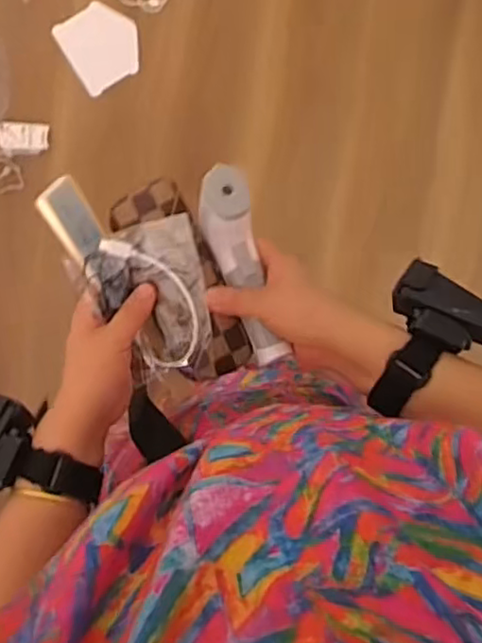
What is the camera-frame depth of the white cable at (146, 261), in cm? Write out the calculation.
Opposite edges: (117, 238), (181, 370)
Actual size across the view: about 10.9 cm
Size in the image = sqrt((181 - 117)^2 + (370 - 238)^2) = 147 px
Focal length: about 670 px
Depth = focal length * actual size / size in the image = 670 * 10.9 / 147 = 49.7 cm
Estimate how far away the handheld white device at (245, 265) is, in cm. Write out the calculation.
Opposite edges: (213, 165), (264, 364)
Actual size across the view: about 15.1 cm
Size in the image = sqrt((264 - 213)^2 + (364 - 165)^2) = 205 px
Depth = focal length * actual size / size in the image = 670 * 15.1 / 205 = 49.4 cm
